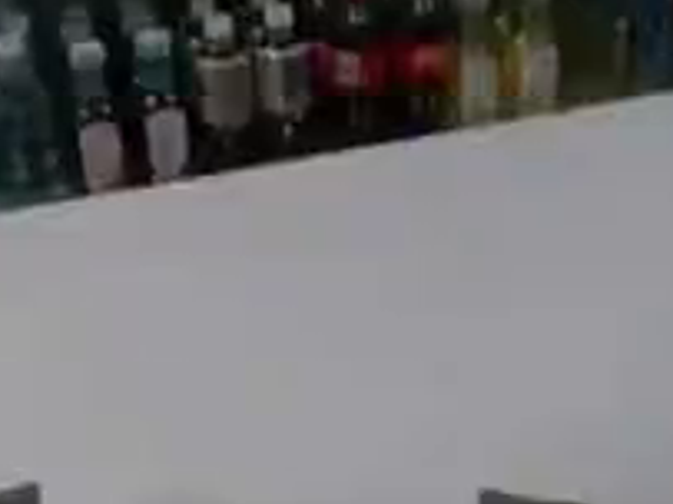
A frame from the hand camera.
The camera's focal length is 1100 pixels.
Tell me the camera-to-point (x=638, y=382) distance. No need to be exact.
12in
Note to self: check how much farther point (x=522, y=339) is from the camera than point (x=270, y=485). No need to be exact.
2in
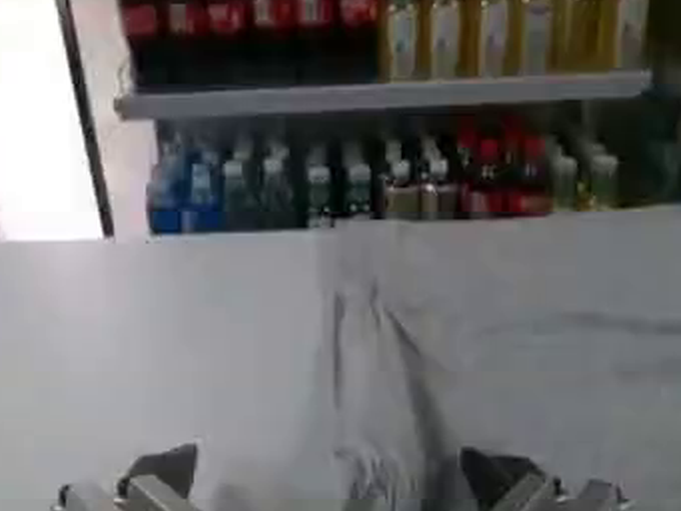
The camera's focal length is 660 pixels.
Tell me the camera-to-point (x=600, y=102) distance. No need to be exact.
51in
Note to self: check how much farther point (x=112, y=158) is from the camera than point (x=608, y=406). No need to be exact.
51in
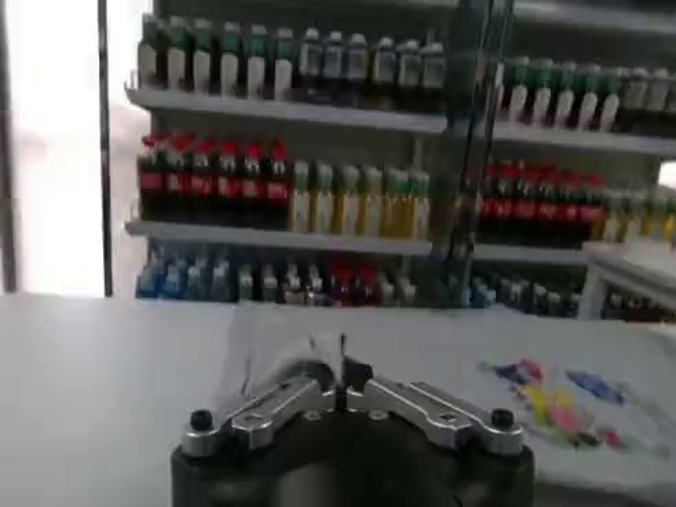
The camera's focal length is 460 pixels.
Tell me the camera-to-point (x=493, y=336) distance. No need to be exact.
22in
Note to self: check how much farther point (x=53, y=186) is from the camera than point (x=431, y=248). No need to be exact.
17in
